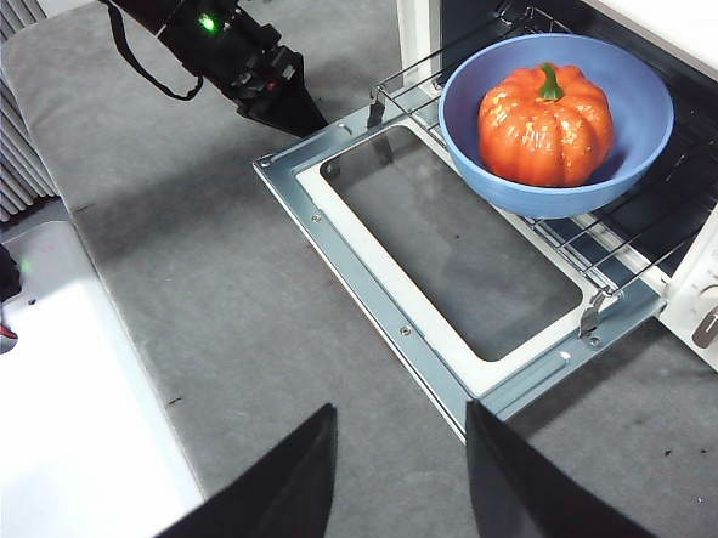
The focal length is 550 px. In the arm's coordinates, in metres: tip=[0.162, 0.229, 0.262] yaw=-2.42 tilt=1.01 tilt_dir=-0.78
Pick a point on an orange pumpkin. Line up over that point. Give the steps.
Orange pumpkin: pixel (546, 125)
Going straight down, the gripper lands: below the picture
Gap right in the picture ≈ 0.075 m
Gap up in the picture ≈ 0.215 m
Picture right, in the arm's axes = (cos(yaw), sin(yaw)) = (cos(-2.42), sin(-2.42)) = (-0.751, -0.661)
Picture up, in the arm's axes = (-sin(yaw), cos(yaw)) = (0.661, -0.751)
Move = gap right · picture right + gap up · picture up = 0.075 · (-0.751, -0.661) + 0.215 · (0.661, -0.751) = (0.086, -0.211) m
Target = tip + move = (0.162, 0.229) + (0.086, -0.211) = (0.248, 0.018) m
Length of the move = √(0.086² + (-0.211)²) = 0.228 m
Lined up already (within 0.02 m)? 0.228 ≥ 0.02, so no
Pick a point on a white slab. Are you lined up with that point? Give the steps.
White slab: pixel (85, 402)
Going straight down, the gripper lands: below the picture
Gap right in the picture ≈ -0.250 m
Gap up in the picture ≈ 0.119 m
Picture right, in the arm's axes = (cos(yaw), sin(yaw)) = (cos(-2.42), sin(-2.42)) = (-0.751, -0.661)
Picture up, in the arm's axes = (-sin(yaw), cos(yaw)) = (0.661, -0.751)
Move = gap right · picture right + gap up · picture up = -0.250 · (-0.751, -0.661) + 0.119 · (0.661, -0.751) = (0.266, 0.076) m
Target = tip + move = (0.162, 0.229) + (0.266, 0.076) = (0.428, 0.305) m
Length of the move = √(0.266² + 0.076²) = 0.277 m
Lined up (within 0.02 m)? 0.277 ≥ 0.02, so no
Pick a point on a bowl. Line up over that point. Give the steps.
Bowl: pixel (632, 98)
Going straight down, the gripper lands: below the picture
Gap right in the picture ≈ 0.136 m
Gap up in the picture ≈ 0.256 m
Picture right, in the arm's axes = (cos(yaw), sin(yaw)) = (cos(-2.42), sin(-2.42)) = (-0.751, -0.661)
Picture up, in the arm's axes = (-sin(yaw), cos(yaw)) = (0.661, -0.751)
Move = gap right · picture right + gap up · picture up = 0.136 · (-0.751, -0.661) + 0.256 · (0.661, -0.751) = (0.067, -0.282) m
Target = tip + move = (0.162, 0.229) + (0.067, -0.282) = (0.229, -0.053) m
Length of the move = √(0.067² + (-0.282)²) = 0.290 m
Lined up already (within 0.02 m)? 0.290 ≥ 0.02, so no
